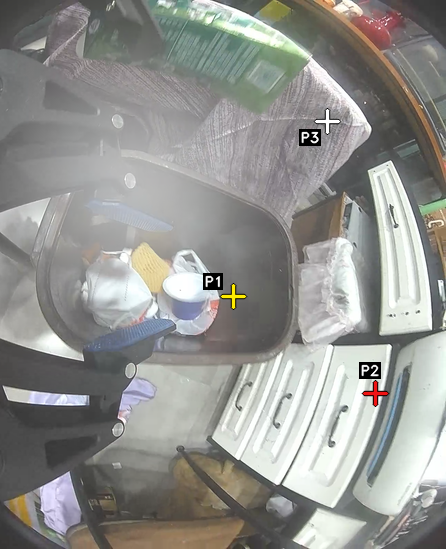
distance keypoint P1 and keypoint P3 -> Roughly 303 mm.
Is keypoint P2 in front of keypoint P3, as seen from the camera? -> No.
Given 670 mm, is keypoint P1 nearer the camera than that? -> Yes.
